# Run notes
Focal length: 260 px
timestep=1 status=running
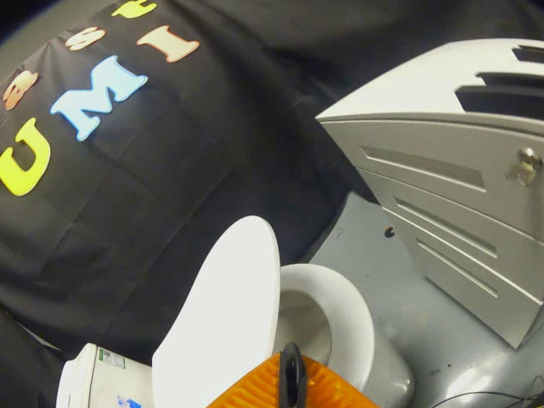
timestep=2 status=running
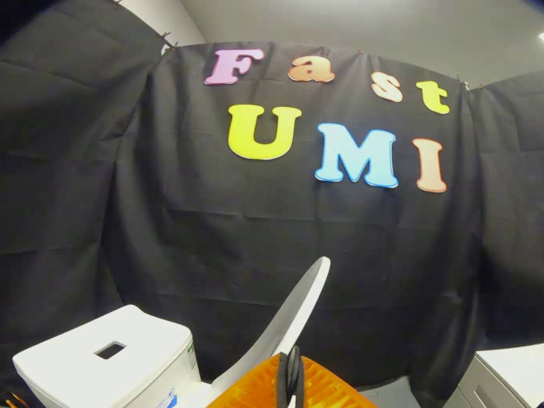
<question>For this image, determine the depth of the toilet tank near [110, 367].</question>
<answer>~24.4 cm</answer>
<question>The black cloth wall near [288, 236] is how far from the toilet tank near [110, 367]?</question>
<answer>~85.2 cm</answer>
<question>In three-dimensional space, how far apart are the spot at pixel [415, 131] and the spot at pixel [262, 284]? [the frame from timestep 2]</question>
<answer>~110.0 cm</answer>
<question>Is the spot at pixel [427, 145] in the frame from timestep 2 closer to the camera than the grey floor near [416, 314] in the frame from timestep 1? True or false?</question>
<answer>False</answer>
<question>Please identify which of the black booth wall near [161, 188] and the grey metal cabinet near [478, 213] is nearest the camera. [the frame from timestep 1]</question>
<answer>The grey metal cabinet</answer>
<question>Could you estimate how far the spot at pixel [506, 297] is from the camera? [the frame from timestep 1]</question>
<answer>~21.5 cm</answer>
